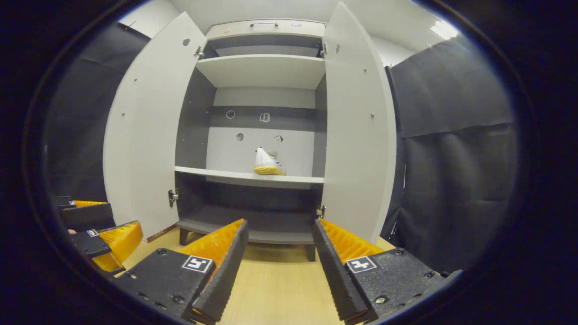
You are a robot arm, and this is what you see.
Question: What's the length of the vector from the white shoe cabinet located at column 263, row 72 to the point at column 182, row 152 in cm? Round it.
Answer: approx. 48 cm

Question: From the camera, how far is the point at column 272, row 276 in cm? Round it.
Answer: approx. 34 cm

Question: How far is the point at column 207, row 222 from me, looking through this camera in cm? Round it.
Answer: approx. 44 cm

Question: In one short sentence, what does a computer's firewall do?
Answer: It filters network traffic to block unwanted connections.

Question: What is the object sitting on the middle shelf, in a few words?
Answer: A white and yellow shoe

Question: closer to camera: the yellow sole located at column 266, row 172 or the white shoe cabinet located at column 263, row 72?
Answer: the yellow sole

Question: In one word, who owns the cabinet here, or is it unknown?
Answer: Unknown

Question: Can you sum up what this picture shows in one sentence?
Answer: A fisheye view shows black and orange gripper fingers in front of an open white and grey cabinet with a shoe on one of its shelves.

